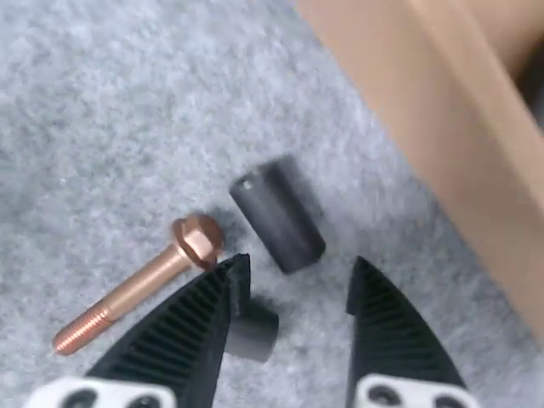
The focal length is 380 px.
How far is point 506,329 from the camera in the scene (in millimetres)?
160

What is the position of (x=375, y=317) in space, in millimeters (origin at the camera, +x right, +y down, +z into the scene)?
(25, 29, 99)

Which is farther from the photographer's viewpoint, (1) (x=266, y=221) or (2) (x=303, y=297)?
(2) (x=303, y=297)

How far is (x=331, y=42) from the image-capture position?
11.5cm

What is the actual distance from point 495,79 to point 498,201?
35mm

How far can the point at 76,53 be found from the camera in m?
0.116

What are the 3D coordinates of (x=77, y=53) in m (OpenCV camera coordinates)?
(-0.061, -0.046, 0.116)

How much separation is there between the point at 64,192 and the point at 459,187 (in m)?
0.123

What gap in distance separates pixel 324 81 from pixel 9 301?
136mm

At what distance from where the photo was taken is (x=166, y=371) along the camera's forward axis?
8.2 cm

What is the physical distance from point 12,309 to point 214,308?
8.8 centimetres

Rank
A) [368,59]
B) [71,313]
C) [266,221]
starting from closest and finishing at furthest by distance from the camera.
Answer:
[368,59]
[266,221]
[71,313]

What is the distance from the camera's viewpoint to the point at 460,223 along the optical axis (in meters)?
0.135

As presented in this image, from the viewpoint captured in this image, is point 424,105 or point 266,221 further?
point 266,221

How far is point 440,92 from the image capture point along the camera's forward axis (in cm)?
7.2

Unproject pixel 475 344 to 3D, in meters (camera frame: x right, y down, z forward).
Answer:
(0.082, 0.059, 0.161)

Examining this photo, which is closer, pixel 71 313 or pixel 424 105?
pixel 424 105

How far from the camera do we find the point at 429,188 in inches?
5.43

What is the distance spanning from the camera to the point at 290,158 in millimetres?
131

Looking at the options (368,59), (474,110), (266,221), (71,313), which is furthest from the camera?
(71,313)

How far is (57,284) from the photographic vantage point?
0.138 meters

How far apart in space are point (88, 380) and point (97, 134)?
7.7cm

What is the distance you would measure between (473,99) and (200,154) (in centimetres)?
8.8
